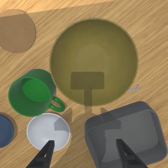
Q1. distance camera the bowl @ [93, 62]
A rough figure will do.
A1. Around 446 mm.

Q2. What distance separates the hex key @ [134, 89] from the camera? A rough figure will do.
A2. The hex key @ [134, 89] sits about 465 mm away.

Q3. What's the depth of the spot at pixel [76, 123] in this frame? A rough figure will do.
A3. 493 mm from the camera.

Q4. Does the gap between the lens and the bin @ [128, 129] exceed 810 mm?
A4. No

